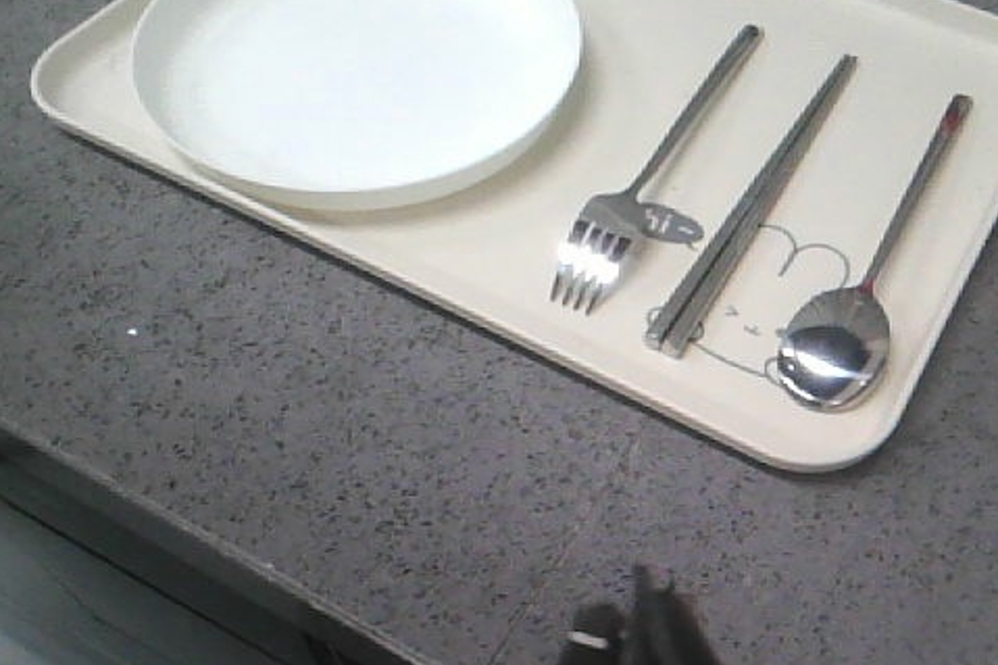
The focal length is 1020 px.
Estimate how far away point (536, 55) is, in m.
0.45
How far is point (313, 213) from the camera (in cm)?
39.8
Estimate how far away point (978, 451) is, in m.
0.35
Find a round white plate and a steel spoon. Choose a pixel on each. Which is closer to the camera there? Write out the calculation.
Round white plate: pixel (336, 65), depth ≈ 44.7 cm
Steel spoon: pixel (830, 359), depth ≈ 36.2 cm
Depths: 36.2 < 44.7
Answer: steel spoon
